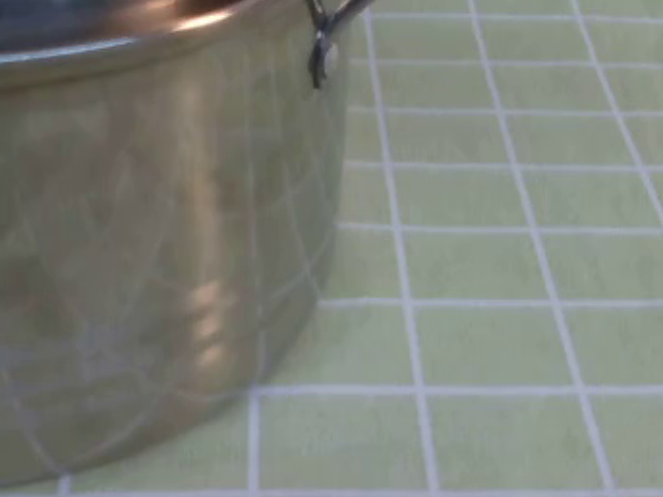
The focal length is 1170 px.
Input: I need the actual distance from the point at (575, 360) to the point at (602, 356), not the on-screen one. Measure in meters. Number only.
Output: 0.01
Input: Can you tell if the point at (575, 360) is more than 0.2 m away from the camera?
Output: yes
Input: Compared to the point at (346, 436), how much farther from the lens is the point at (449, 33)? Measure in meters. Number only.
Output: 0.18
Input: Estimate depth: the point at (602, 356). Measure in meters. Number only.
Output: 0.35
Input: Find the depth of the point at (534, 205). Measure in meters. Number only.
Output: 0.41
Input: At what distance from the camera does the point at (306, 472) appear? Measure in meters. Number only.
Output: 0.31
